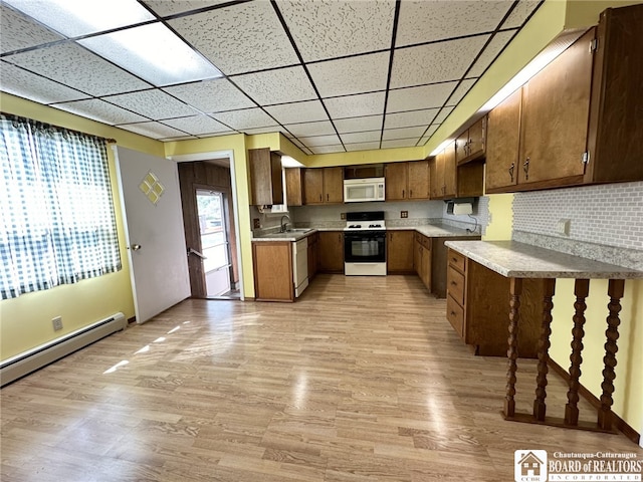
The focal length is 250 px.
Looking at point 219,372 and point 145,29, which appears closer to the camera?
point 145,29

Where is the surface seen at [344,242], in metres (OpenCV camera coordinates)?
(0.43, 0.03, 4.82)

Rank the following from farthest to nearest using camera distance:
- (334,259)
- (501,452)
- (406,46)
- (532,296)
(334,259)
(532,296)
(406,46)
(501,452)

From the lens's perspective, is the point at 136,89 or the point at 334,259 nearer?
the point at 136,89

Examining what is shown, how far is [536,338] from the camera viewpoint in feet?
6.73

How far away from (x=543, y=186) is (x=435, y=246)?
1994 mm

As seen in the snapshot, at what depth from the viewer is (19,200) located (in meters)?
2.13

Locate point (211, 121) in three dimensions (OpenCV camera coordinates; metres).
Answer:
(-1.27, -1.38, 2.93)

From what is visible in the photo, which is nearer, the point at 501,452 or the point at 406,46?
the point at 501,452

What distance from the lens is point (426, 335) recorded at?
253cm

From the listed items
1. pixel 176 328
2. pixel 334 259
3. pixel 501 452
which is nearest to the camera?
pixel 501 452

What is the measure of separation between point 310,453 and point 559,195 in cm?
236

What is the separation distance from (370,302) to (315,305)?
0.74 m

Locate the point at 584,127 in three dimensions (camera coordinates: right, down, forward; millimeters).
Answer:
(1283, -557, 1243)

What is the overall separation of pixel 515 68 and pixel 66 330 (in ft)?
14.1

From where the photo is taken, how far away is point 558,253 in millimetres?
1771

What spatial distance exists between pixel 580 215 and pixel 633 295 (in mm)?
570

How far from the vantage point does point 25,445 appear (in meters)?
1.45

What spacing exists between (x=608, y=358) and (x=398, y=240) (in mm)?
3428

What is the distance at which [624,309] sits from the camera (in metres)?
1.38

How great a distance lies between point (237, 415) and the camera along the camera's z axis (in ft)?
5.27

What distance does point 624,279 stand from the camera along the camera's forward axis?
1271 millimetres

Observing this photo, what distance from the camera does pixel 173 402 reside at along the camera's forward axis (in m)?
1.74
